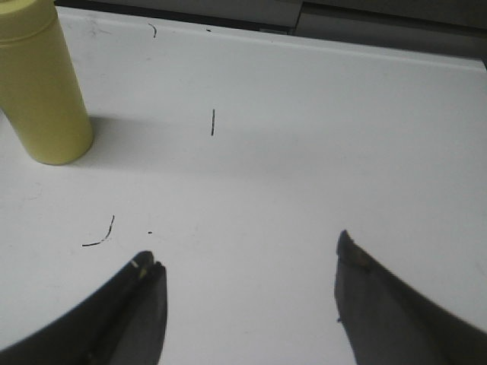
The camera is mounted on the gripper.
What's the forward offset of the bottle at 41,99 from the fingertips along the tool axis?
19.5 cm or so.
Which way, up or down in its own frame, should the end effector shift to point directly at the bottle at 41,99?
It's up.
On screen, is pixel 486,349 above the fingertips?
No.
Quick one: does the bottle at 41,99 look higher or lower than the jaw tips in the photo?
The bottle at 41,99 is higher in the photo.
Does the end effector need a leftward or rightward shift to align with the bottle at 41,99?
I'd say left.
